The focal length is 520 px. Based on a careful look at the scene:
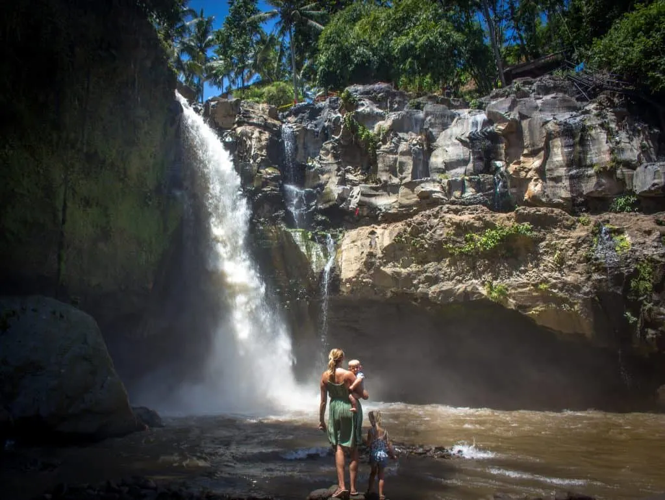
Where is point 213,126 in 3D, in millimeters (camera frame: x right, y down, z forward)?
(-5208, -5408, 22688)

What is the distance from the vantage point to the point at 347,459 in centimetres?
878

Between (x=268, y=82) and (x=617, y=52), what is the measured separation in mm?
28917

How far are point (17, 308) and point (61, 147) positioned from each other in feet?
15.2

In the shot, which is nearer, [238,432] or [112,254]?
[238,432]

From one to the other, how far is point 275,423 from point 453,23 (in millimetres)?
24173

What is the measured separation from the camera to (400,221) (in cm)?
1908

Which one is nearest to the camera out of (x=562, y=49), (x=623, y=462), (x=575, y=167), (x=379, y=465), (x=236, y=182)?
(x=379, y=465)

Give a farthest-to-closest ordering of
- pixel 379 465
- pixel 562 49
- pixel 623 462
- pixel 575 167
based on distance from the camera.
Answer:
pixel 562 49 > pixel 575 167 > pixel 623 462 > pixel 379 465

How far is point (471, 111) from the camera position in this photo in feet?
68.7

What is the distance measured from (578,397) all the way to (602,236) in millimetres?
5143

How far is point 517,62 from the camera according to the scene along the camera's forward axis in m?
33.5

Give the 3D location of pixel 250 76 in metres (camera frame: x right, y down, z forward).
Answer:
(-6.76, -14.35, 42.81)

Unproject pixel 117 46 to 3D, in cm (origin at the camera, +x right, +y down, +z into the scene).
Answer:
(-623, -591, 1498)

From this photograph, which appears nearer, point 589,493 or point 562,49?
point 589,493

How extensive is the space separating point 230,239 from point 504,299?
10003 millimetres

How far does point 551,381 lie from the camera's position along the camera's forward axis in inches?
658

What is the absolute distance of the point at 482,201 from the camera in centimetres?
1847

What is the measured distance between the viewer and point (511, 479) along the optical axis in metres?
7.57

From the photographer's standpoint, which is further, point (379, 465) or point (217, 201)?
point (217, 201)

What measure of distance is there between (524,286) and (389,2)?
2697 cm

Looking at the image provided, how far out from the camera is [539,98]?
64.2 feet

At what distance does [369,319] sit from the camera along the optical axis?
61.2 ft
